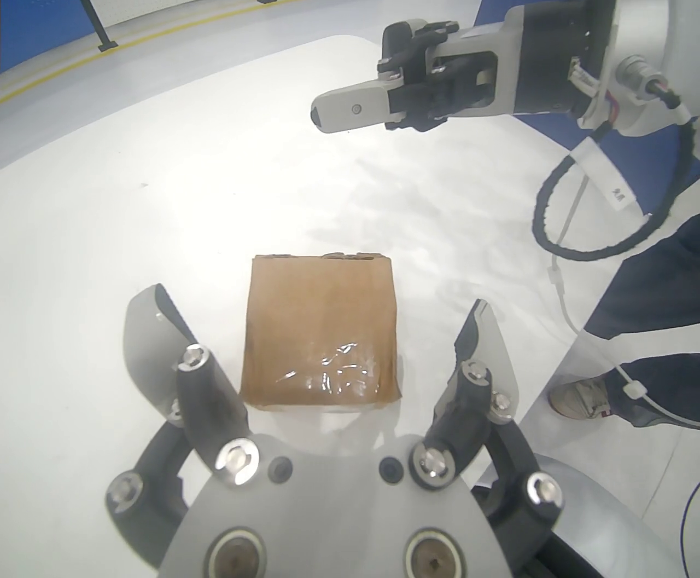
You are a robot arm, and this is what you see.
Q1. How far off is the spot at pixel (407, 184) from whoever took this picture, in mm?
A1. Around 300 millimetres.

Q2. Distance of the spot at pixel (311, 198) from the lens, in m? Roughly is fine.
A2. Around 0.29 metres.

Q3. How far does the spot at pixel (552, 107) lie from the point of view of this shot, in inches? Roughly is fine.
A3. Around 5 inches.

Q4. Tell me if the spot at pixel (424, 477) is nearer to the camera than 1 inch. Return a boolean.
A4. False

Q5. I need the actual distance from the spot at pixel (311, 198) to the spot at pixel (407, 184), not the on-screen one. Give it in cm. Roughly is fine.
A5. Around 11 centimetres.

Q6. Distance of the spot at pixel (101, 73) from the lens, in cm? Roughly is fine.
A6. Around 166 centimetres.

